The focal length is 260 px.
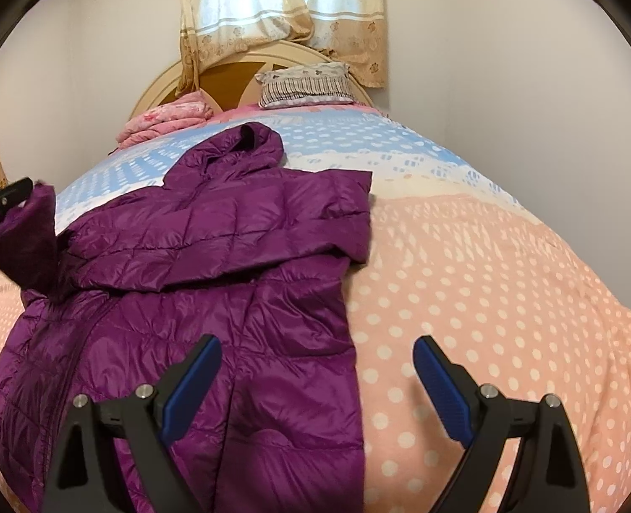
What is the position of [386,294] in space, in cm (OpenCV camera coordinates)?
(5.5, 3.0, 19.5)

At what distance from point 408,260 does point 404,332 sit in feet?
0.268

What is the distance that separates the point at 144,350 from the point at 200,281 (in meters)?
0.073

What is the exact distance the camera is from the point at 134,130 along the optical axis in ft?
3.503

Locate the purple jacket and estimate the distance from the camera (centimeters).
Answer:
[222, 249], 21.0 centimeters

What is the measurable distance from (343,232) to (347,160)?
0.294 meters

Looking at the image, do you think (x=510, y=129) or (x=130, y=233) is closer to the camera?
(x=130, y=233)

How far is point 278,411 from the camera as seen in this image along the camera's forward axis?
113mm

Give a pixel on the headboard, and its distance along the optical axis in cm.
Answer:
[163, 86], 130.5 cm

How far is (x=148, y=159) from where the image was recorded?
0.683m

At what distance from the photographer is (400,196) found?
33.5cm

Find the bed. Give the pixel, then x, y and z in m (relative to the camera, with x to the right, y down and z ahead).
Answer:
(491, 283), at (0.160, 0.023, 0.194)

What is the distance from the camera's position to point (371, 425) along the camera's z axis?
0.383ft

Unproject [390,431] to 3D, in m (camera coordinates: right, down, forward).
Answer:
(0.041, 0.095, 0.113)

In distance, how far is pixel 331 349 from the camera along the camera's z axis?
0.464ft

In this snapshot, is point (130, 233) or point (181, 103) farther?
point (181, 103)

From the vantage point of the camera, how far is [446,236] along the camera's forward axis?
25.5 centimetres

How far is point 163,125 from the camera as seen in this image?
1104 millimetres

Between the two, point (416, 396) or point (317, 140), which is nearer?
point (416, 396)

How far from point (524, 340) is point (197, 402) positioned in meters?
0.215
